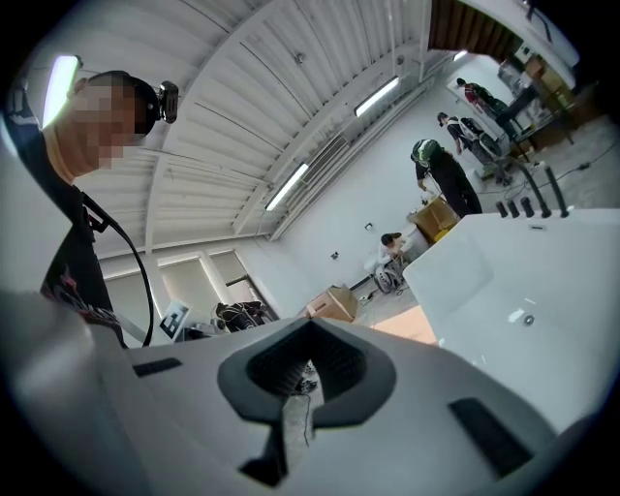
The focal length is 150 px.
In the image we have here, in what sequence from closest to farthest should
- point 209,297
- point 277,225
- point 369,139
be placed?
point 209,297, point 369,139, point 277,225

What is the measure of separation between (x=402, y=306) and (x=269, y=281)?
2.466 m

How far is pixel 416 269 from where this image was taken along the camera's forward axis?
98.1 cm

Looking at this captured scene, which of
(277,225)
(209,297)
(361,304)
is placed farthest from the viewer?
(277,225)

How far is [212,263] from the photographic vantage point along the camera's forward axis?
2258 mm

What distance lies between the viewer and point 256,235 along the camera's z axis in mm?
3475

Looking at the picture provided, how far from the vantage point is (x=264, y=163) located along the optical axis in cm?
210.4

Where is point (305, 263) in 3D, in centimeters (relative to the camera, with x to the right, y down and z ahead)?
(-12.5, 55.0, 395.5)

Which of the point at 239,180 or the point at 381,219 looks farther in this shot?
the point at 381,219

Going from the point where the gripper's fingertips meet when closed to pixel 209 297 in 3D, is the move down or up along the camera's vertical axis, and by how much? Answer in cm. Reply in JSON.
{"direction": "down", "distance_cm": 79.7}

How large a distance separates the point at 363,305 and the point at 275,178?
2551mm

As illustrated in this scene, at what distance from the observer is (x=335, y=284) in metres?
3.675

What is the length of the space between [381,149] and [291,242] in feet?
10.728

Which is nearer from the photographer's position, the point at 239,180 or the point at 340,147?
the point at 239,180

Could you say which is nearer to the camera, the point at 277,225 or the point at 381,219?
the point at 381,219

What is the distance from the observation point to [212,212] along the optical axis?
2173 millimetres

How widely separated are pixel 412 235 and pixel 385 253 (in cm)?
63.2

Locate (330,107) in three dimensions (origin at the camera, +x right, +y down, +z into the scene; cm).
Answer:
(30.4, -202.4, 170.0)

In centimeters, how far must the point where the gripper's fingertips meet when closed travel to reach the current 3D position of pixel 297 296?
341.1

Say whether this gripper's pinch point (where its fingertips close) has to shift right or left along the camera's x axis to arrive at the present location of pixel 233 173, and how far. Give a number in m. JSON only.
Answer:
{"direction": "left", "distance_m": 0.956}

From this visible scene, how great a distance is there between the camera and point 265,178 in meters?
2.284

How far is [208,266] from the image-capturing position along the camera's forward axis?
2160mm

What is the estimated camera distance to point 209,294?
199.3 cm

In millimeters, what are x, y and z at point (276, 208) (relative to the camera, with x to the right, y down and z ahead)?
(-794, -826, 3373)

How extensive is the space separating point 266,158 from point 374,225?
8.420ft

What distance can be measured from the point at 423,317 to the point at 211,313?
2.668m

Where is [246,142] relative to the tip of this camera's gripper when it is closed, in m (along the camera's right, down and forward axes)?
(-0.817, -1.360, 1.493)
